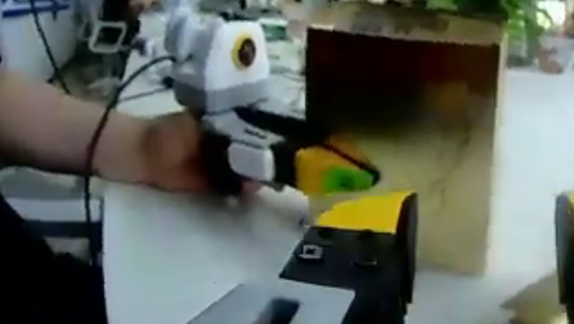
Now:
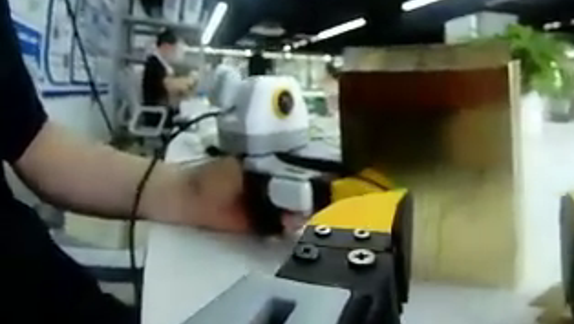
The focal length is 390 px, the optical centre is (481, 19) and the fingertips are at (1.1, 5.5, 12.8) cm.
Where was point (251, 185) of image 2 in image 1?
[208, 147]
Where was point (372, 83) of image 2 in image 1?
[346, 45]
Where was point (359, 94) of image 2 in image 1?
[330, 55]
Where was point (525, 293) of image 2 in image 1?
[498, 281]
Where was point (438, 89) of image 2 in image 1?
[418, 60]
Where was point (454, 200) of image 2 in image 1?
[425, 179]
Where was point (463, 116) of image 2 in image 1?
[443, 90]
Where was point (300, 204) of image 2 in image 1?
[262, 174]
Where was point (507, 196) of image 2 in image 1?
[484, 181]
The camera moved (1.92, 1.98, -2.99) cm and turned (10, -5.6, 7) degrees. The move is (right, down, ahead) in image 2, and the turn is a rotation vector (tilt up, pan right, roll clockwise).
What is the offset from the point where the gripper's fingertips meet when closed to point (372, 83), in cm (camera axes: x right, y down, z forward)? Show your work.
In image 1: (346, 45)
Lens distortion: small
With the camera's turn undone = (346, 45) rotated by (-10, 5.6, -7) degrees = (392, 127)
Disparity in y = 127 - 83 = 44 px
Pixels from centre = 127 - 19 = 108 px
Depth = (focal length * move down - pixels from centre * move ahead) / disparity = (390 * 1.98 - 108 * (-2.99)) / 44 = (772.2 - (-322.92)) / 44 = 1095.12 / 44 = 24.9 cm
Right of the camera: about -7.3 cm
Down from the camera: about 4.2 cm
Offset = (right, down, depth) - fingertips = (-7.3, 4.2, 24.9) - (1.1, 5.5, 12.8) = (-8.4, -1.3, 12.1) cm
Would the fingertips close on that exact spot? no
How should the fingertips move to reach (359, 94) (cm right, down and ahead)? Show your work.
In image 1: (330, 55)
Lens distortion: small
With the camera's turn undone = (330, 55) rotated by (-10, 5.6, -7) degrees = (377, 139)
Disparity in y = 139 - 94 = 45 px
Pixels from centre = 139 - 19 = 120 px
Depth = (focal length * move down - pixels from centre * move ahead) / disparity = (390 * 1.98 - 120 * (-2.99)) / 45 = (772.2 - (-358.8)) / 45 = 1131 / 45 = 25.1 cm
Right of the camera: about -8.2 cm
Down from the camera: about 5.0 cm
Offset = (right, down, depth) - fingertips = (-8.2, 5.0, 25.1) - (1.1, 5.5, 12.8) = (-9.3, -0.5, 12.3) cm
Would the fingertips close on that exact spot? no
